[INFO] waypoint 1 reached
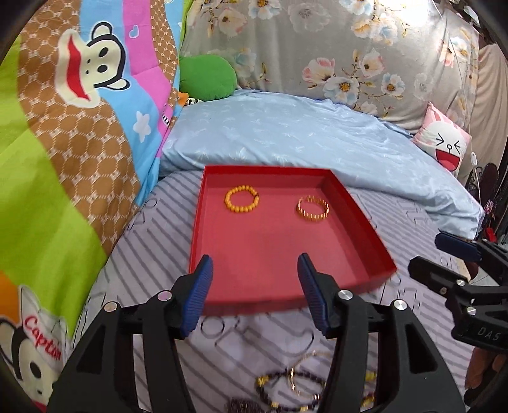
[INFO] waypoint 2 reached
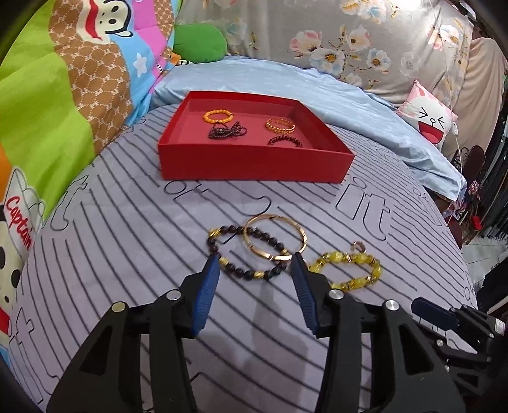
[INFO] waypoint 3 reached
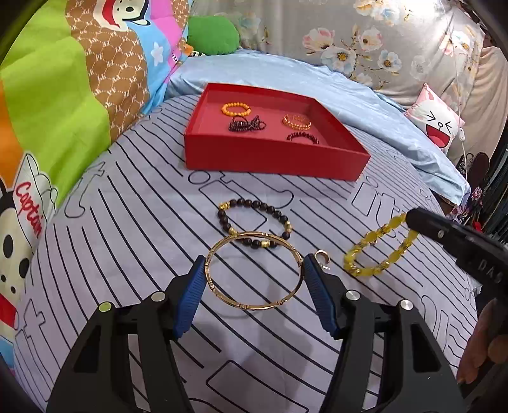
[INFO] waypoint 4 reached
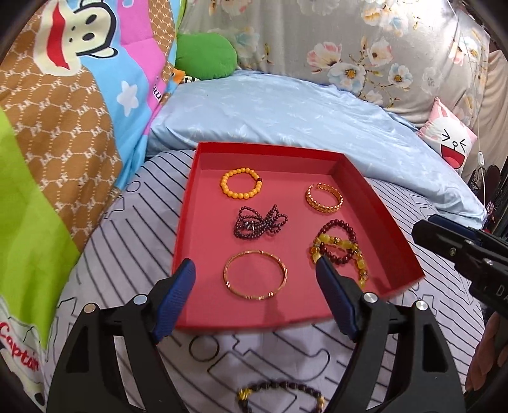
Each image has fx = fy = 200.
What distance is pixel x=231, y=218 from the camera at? Roughly 22.8 cm.
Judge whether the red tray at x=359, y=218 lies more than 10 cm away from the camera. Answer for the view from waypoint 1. Yes
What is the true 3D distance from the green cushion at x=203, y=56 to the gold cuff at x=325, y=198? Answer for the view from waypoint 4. Roughly 78.3 cm.
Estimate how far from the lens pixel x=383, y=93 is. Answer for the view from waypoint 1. Approximately 81.8 cm.
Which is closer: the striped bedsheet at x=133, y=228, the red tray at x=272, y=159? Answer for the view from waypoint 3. The striped bedsheet is closest.
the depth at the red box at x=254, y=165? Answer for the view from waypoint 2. The red box at x=254, y=165 sits about 21.4 cm away.
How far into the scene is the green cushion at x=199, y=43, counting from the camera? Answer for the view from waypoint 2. About 67.7 cm.
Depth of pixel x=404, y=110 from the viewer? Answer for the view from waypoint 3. It's roughly 85.2 cm from the lens.
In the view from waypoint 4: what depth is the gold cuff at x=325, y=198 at It's 27.6 cm away.
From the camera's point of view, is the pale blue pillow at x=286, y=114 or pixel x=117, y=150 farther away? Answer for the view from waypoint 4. The pale blue pillow at x=286, y=114.
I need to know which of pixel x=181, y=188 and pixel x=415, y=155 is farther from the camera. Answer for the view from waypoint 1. Farther: pixel x=415, y=155
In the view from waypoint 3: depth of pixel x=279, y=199 The camera is 21.1 cm from pixel x=279, y=199.
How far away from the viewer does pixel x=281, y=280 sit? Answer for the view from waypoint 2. 15.4 cm or so.
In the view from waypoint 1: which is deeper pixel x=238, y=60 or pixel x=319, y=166 Looks like pixel x=238, y=60.
